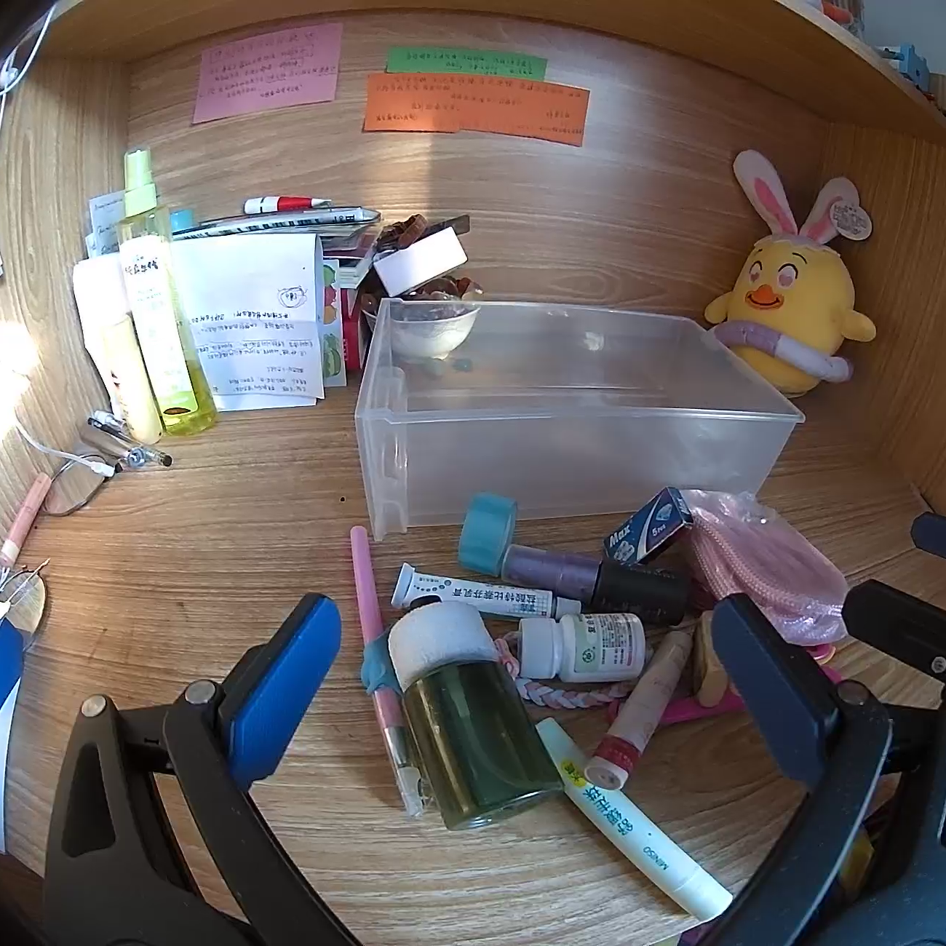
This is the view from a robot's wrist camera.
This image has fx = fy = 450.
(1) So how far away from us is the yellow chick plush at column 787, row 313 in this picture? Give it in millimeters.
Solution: Roughly 366 millimeters from the viewpoint.
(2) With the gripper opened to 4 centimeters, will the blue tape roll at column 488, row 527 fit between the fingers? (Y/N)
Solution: Y
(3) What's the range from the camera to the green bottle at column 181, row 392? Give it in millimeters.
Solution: Close to 248 millimeters.
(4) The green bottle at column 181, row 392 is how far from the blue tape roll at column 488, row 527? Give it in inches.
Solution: Best guess: 9.9 inches.
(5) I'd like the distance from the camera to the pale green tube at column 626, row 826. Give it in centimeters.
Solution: That's 11.5 centimeters.
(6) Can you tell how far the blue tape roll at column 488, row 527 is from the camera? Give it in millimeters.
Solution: Roughly 198 millimeters from the viewpoint.
